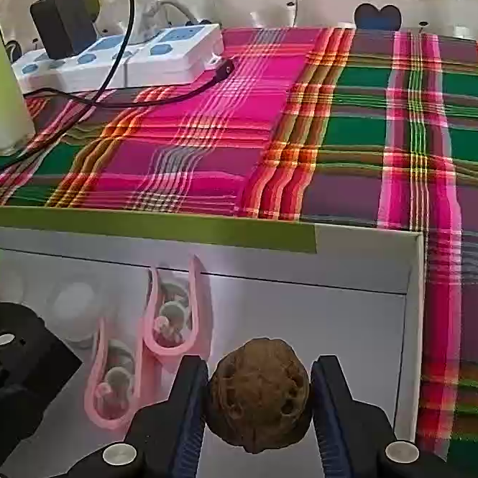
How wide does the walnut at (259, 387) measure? about 24 millimetres
